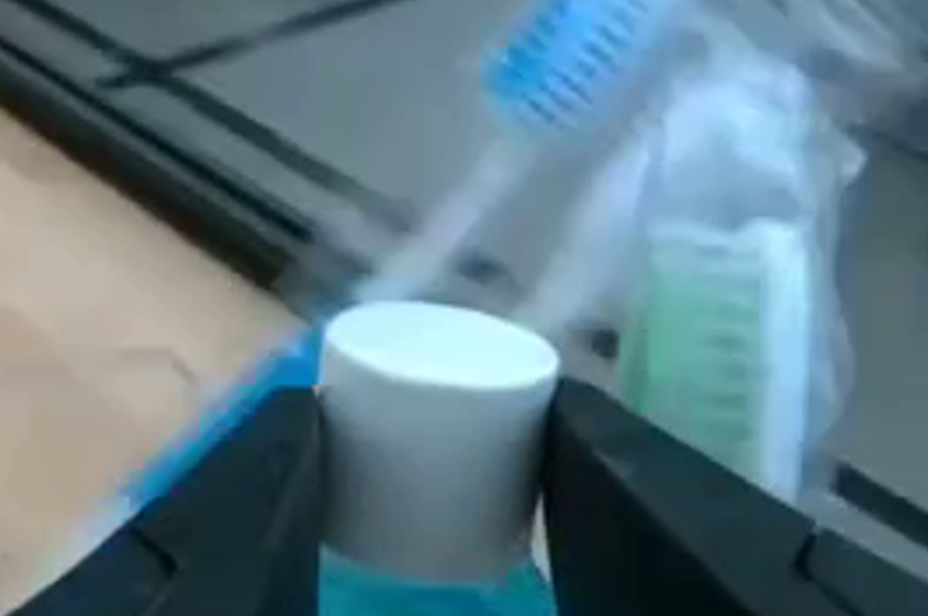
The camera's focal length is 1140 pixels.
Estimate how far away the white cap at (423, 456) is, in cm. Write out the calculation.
True span ≈ 2.5 cm
Opposite edges: (404, 576), (448, 311)
Span in the image = √((448 - 404)² + (576 - 311)²) = 269 px
Distance from the camera = focal length · true span / span in the image = 1140 · 2.5 / 269 = 10.6 cm
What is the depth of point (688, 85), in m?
0.136
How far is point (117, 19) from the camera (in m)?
2.414
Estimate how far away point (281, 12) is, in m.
2.548
